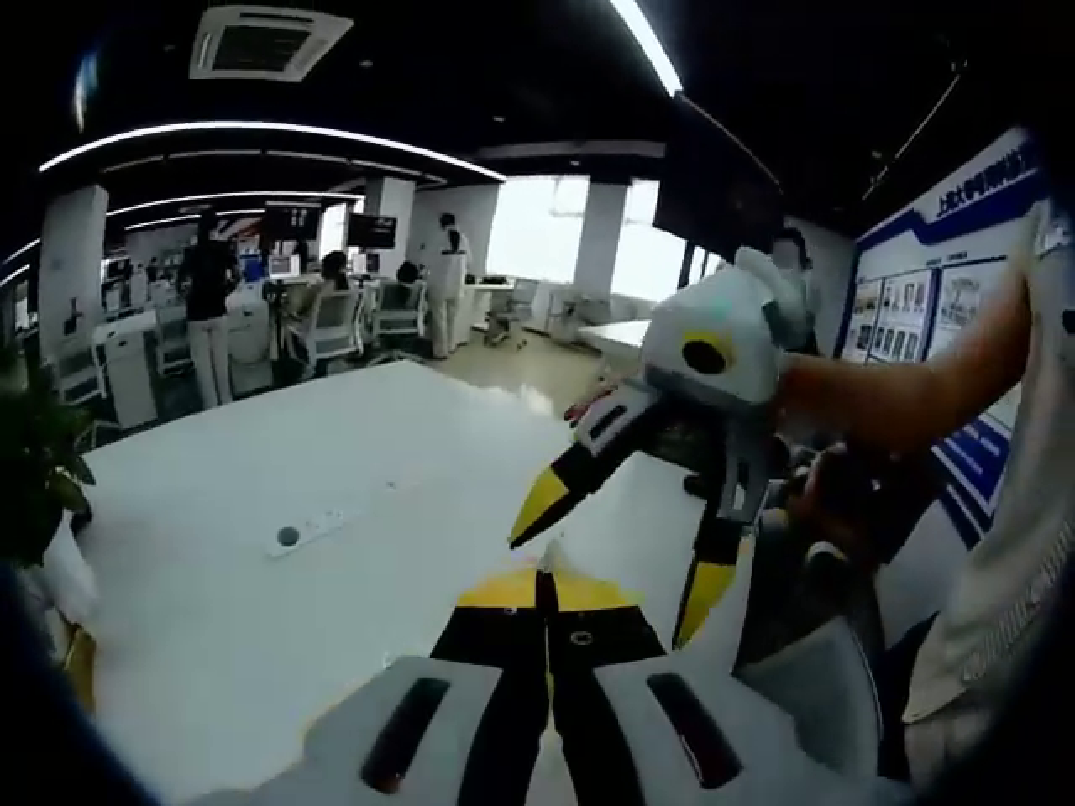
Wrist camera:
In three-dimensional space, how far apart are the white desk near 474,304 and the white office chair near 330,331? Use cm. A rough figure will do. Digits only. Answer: 243
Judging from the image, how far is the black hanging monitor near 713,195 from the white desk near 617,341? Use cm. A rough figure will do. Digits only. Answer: 154
